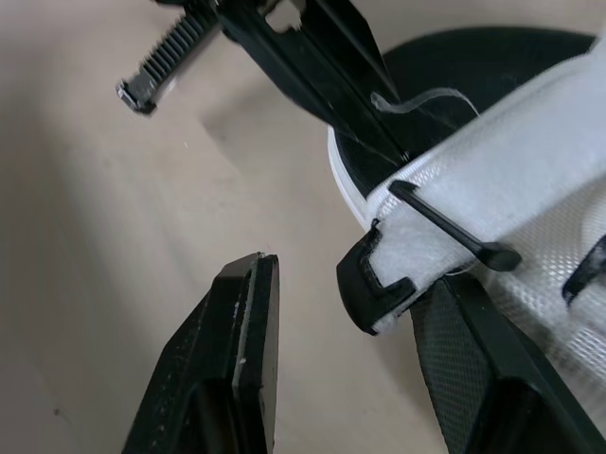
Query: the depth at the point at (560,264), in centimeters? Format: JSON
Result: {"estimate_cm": 7.8}
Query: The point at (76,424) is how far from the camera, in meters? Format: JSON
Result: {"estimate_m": 0.120}
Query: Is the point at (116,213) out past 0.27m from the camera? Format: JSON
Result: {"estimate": false}
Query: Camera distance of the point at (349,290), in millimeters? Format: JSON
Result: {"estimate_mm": 81}
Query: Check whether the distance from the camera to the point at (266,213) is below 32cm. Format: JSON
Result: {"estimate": true}
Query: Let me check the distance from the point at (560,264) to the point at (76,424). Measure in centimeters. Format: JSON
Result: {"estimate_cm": 14.7}
